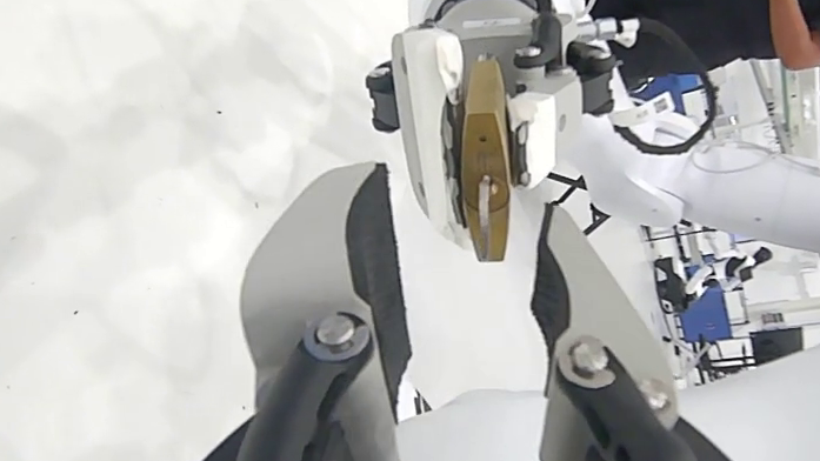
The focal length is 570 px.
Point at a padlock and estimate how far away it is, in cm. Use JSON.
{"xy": [484, 125], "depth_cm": 13.7}
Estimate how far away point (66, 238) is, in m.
0.25
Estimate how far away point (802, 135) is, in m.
5.48
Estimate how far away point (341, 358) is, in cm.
8.7
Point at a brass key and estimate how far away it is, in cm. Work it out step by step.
Position in the image: (490, 224)
Opposite edges: (479, 60), (489, 261)
Size in the image = sqrt((489 - 479)**2 + (261 - 60)**2) = 201 px
Actual size ~ 5.4 cm
Depth = focal length * actual size / size in the image = 570 * 5.4 / 201 = 15.3 cm
